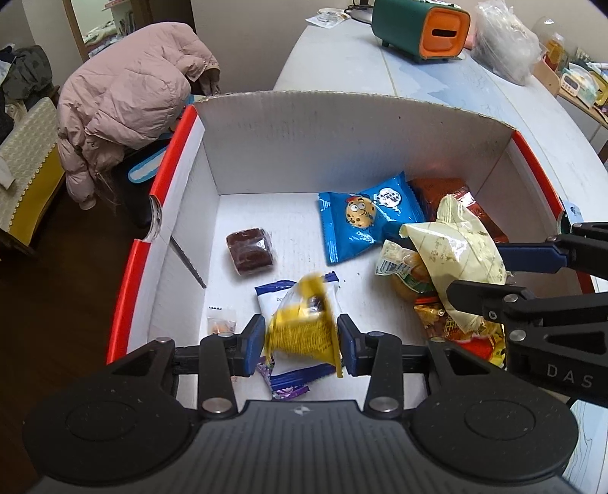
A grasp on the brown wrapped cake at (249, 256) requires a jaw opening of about 3.1 centimeters.
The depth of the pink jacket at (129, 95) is 56.2 centimeters.
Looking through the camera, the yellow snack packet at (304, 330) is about 13.9 centimeters away.
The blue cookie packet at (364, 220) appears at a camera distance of 22.5 centimeters.
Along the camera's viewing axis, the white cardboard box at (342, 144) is 22.0 centimeters out.
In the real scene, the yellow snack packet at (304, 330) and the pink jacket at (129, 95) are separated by 77.0 centimeters, point to point.
